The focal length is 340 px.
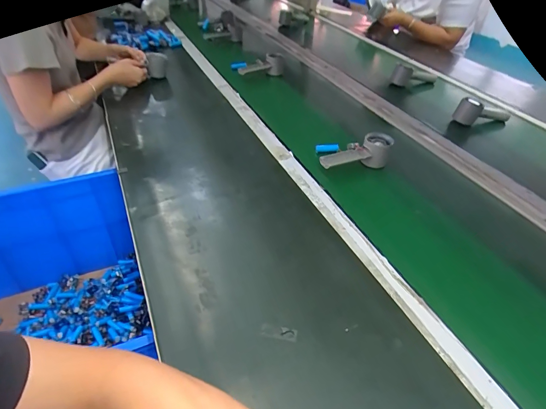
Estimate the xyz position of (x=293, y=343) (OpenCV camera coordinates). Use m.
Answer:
(0.025, 0.169, 0.419)

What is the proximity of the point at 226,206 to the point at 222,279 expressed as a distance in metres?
0.16

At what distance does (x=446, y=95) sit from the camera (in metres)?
1.13

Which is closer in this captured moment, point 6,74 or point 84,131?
point 6,74

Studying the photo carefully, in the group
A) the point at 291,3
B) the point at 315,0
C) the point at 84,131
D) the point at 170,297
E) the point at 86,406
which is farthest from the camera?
the point at 291,3

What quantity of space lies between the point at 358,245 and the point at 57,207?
0.65 metres

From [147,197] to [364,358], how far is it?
16.53 inches

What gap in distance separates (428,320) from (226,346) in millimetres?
262

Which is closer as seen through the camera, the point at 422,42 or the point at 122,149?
the point at 122,149

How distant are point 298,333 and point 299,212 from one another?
20.0 cm

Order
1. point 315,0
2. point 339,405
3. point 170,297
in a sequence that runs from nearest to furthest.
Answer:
1. point 339,405
2. point 170,297
3. point 315,0

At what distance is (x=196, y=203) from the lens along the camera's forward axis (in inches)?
22.97

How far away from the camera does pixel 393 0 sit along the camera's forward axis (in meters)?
1.56

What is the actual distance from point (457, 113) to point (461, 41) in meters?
0.83

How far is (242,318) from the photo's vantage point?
1.414 ft

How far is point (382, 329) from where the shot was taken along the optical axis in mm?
430

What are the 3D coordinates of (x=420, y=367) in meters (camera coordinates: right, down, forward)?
(0.170, 0.189, 0.398)

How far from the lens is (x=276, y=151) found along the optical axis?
0.72 meters

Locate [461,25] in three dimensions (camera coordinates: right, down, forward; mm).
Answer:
(780, -738, 1422)

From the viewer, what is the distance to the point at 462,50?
1517 millimetres

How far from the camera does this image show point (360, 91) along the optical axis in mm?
1021

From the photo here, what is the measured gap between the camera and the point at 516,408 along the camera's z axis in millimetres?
375

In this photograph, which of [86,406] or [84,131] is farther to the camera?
[84,131]
